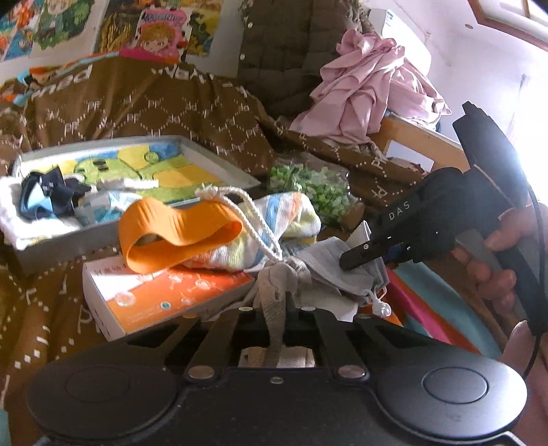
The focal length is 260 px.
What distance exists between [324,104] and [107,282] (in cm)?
63.1

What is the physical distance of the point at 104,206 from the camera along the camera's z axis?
209mm

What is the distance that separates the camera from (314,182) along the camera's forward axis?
1.277 ft

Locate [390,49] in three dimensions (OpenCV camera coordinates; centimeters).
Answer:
(35.7, -58.5, 58.7)

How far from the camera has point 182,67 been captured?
1.976 feet

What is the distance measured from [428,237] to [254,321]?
0.16 m

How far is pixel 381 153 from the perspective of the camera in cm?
53.5

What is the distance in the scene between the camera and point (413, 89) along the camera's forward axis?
0.60 meters

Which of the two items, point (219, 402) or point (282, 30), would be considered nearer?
point (219, 402)

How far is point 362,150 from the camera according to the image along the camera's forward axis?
0.59 meters

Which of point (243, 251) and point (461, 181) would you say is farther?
point (243, 251)

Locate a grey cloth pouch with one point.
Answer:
[274,292]

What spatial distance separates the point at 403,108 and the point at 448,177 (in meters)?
0.59

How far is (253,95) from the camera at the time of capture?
0.79m

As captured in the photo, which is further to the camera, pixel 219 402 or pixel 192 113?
pixel 192 113

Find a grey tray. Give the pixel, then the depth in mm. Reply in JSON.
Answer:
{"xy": [219, 161], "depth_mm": 445}

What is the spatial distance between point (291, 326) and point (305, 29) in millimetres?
937

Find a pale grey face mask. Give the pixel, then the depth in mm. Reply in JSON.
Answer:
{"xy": [329, 271], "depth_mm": 230}

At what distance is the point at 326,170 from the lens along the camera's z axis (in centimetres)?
41.0

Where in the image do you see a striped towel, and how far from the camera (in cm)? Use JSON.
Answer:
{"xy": [295, 220], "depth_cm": 27.0}

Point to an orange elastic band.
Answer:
(178, 237)

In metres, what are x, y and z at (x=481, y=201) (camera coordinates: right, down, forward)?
(0.152, -0.026, 0.144)
